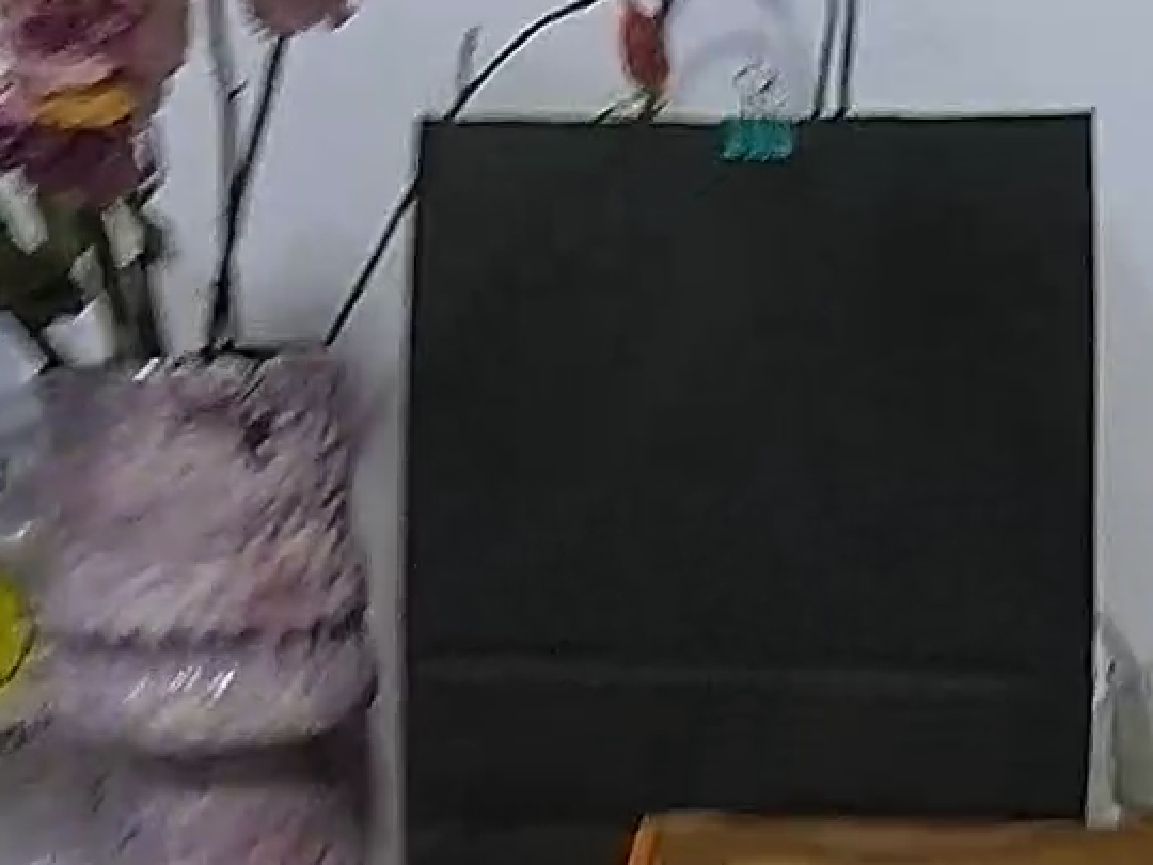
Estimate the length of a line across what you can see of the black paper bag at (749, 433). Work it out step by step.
True size ≈ 25.0 cm
Endpoints: (401, 443), (1097, 424)
Size in pixels = √((1097 − 401)² + (443 − 424)²) = 696 px
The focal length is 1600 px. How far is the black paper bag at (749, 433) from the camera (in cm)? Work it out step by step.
Distance from the camera = focal length × true size ÷ size in pixels = 1600 × 25.0 ÷ 696 = 57.5 cm
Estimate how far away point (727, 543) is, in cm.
57.4
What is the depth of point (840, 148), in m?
0.555
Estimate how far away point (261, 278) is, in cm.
67.2
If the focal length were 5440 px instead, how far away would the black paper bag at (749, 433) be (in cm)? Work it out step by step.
Distance from the camera = focal length × true size ÷ size in pixels = 5440 × 25.0 ÷ 696 = 195.4 cm
